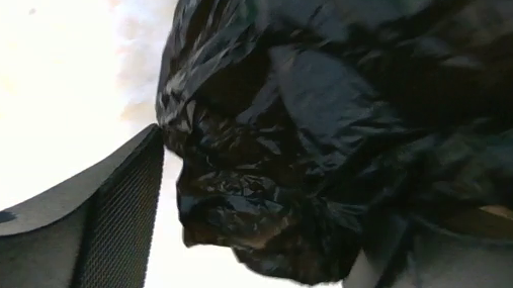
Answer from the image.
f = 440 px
**What's the sideways correction so the jaws line up with the trash bag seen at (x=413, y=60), in cm? Format: JSON Use signs: + is right.**
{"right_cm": 3.6}

**The trash bag is how far from the camera, in cm? Format: JSON**
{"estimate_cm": 9.3}

